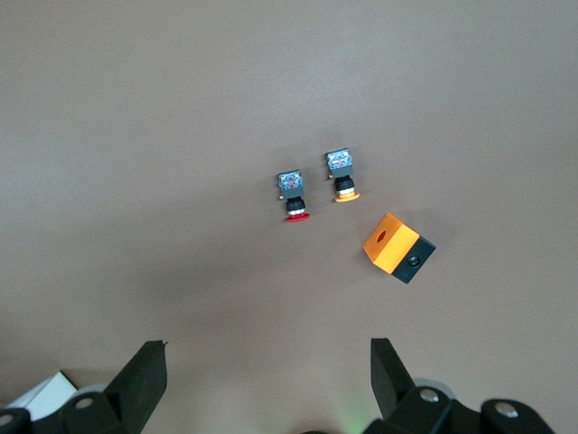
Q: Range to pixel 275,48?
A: In this image, the depth of pixel 275,48 is roughly 50.6 cm.
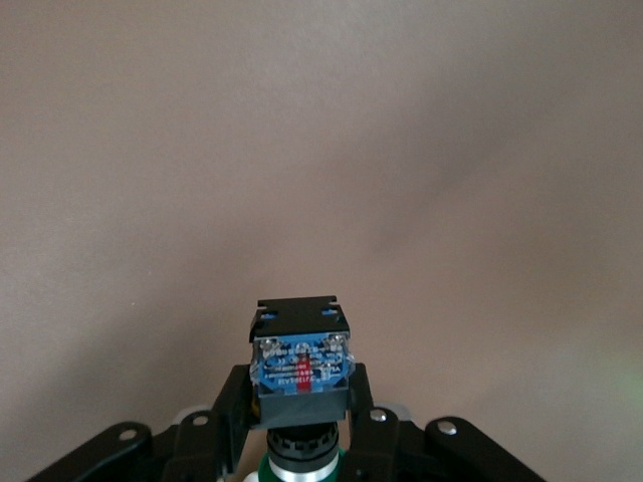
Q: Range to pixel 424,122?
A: In this image, the depth of pixel 424,122 is roughly 32.7 cm.
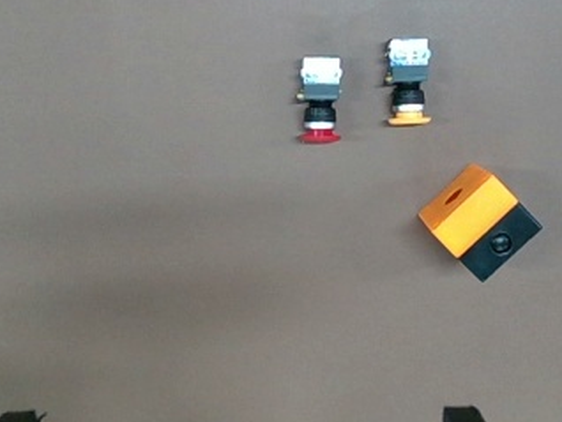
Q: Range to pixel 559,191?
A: In this image, the depth of pixel 559,191 is roughly 65.0 cm.
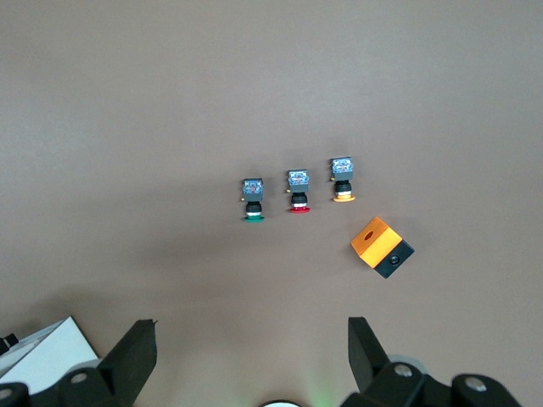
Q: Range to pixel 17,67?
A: In this image, the depth of pixel 17,67 is roughly 56.7 cm.
